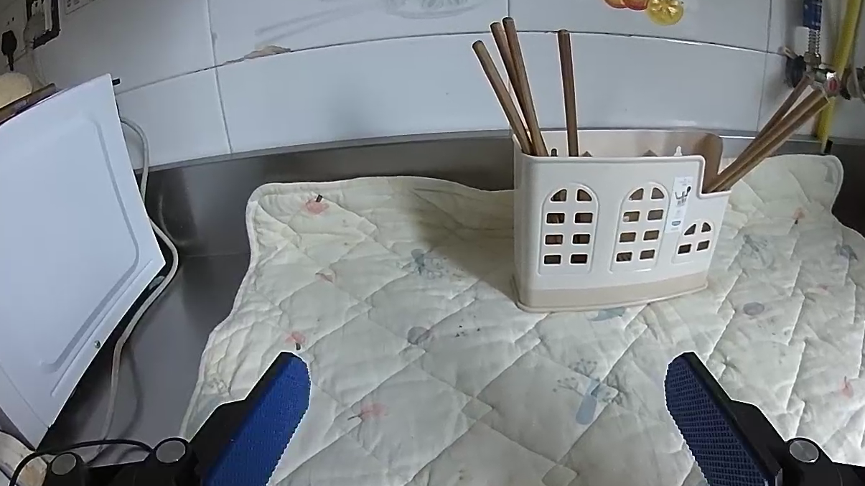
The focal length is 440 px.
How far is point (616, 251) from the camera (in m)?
0.357
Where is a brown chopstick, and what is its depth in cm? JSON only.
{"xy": [481, 49], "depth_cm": 26.2}
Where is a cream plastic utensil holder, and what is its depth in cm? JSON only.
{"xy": [612, 228], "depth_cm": 34.5}
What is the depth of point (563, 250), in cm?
35.5
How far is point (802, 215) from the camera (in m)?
0.507
